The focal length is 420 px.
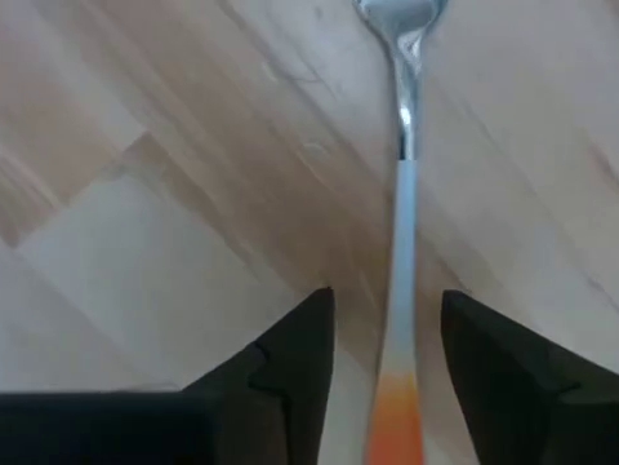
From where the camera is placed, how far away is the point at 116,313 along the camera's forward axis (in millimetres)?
105

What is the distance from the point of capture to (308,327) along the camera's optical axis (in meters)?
0.082

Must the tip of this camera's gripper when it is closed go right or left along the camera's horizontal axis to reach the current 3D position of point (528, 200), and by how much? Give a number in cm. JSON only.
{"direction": "right", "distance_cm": 3.6}

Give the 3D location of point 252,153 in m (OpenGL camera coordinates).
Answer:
(-0.013, 0.019, -0.102)

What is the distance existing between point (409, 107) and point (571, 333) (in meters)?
0.075

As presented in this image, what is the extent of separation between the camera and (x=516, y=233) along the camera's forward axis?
105 mm

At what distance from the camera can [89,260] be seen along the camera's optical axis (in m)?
0.104

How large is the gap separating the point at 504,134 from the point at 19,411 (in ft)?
0.348

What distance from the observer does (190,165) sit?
0.334ft

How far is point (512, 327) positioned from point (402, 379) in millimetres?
38

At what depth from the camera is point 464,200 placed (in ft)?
0.340

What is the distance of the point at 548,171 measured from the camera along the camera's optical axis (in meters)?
0.103

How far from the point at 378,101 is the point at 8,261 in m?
0.095

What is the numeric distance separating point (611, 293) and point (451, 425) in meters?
0.057

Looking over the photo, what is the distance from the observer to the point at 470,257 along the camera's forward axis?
10.5 centimetres

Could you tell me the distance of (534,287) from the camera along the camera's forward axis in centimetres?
10.6

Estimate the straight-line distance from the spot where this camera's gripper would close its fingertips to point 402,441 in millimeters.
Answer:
36

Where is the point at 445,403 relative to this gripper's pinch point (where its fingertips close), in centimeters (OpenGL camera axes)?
(1.6, -2.7, -0.1)

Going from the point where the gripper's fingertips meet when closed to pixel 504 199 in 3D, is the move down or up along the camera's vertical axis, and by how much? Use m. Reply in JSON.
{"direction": "up", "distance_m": 0.028}

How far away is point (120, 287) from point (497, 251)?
0.094 metres

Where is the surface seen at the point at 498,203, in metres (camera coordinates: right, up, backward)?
(0.049, 0.007, -0.104)

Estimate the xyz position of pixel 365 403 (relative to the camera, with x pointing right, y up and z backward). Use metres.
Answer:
(0.015, -0.045, -0.108)
